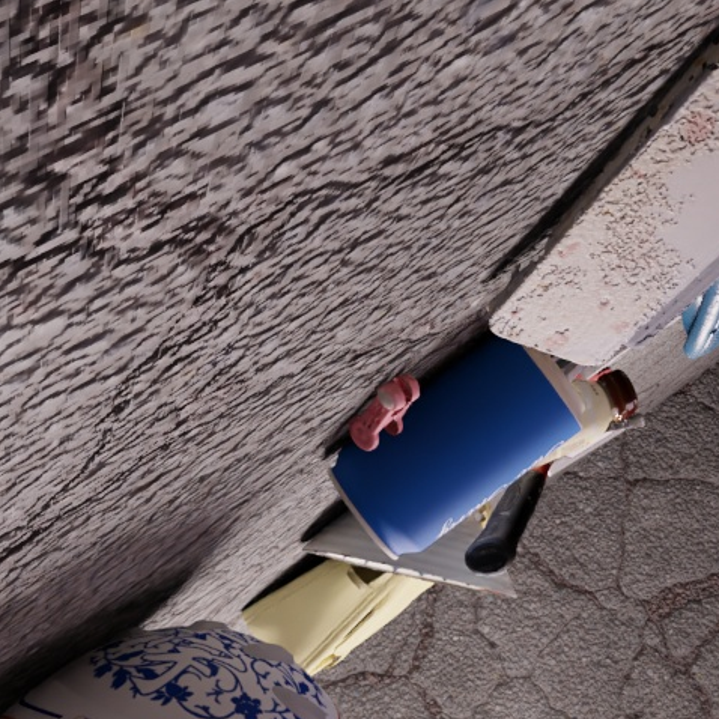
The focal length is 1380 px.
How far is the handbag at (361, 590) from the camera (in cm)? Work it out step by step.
Edge pixels: (240, 620), (485, 521)
Physical span parallel to the image plane ≈ 25.1 cm
Span in pixels = √((485 − 240)² + (620 − 521)²) = 264 px
Distance = focal length × physical span / span in pixels = 1380 × 25.1 / 264 = 131.2 cm
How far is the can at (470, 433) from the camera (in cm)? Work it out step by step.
Edge pixels: (353, 512), (549, 364)
Physical span parallel to the image plane ≈ 14.7 cm
Span in pixels = √((549 − 353)² + (512 − 364)²) = 246 px
Distance = focal length × physical span / span in pixels = 1380 × 14.7 / 246 = 82.5 cm
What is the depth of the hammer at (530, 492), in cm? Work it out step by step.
Edge pixels: (635, 416), (483, 573)
Physical span parallel to the image plane ≈ 18.1 cm
Span in pixels = √((635 − 483)² + (573 − 416)²) = 219 px
Distance = focal length × physical span / span in pixels = 1380 × 18.1 / 219 = 114.1 cm
